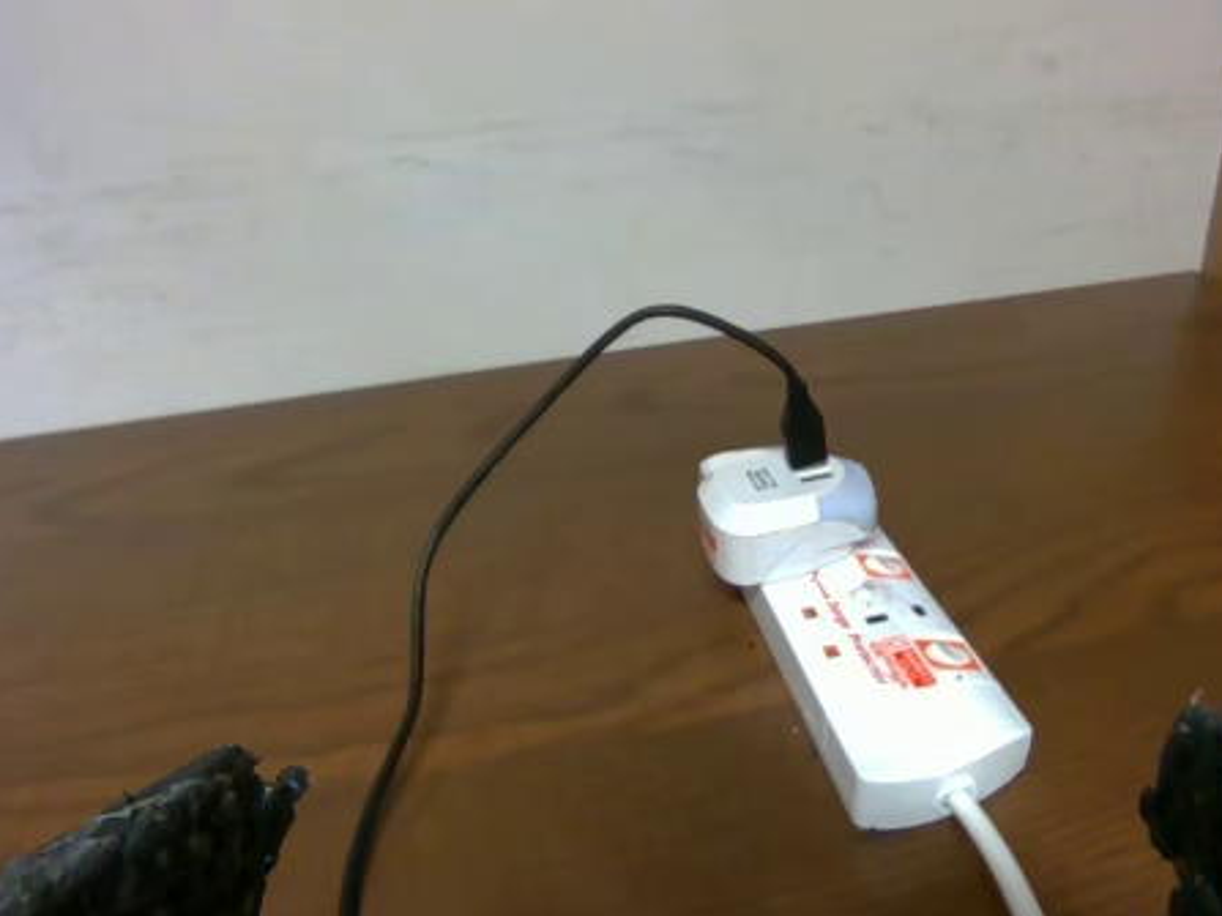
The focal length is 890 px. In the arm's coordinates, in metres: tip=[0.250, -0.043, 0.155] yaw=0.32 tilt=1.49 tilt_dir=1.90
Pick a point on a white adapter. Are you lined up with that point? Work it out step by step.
White adapter: at (785, 518)
Going straight down, the gripper lands: below the picture
Offset right in the picture ≈ 0.032 m
Offset up in the picture ≈ 0.227 m
Picture right, in the arm's axes = (cos(yaw), sin(yaw)) = (cos(0.32), sin(0.32)) = (0.949, 0.315)
Picture up, in the arm's axes = (-sin(yaw), cos(yaw)) = (-0.315, 0.949)
Move = offset right × picture right + offset up × picture up = 0.032 × (0.949, 0.315) + 0.227 × (-0.315, 0.949) = (-0.041, 0.226) m
New position = tip + move = (0.250, -0.043) + (-0.041, 0.226) = (0.209, 0.183) m
Distance to move = √((-0.041)² + 0.226²) = 0.230 m
Lined up (within 0.02 m)? 0.230 ≥ 0.02, so no
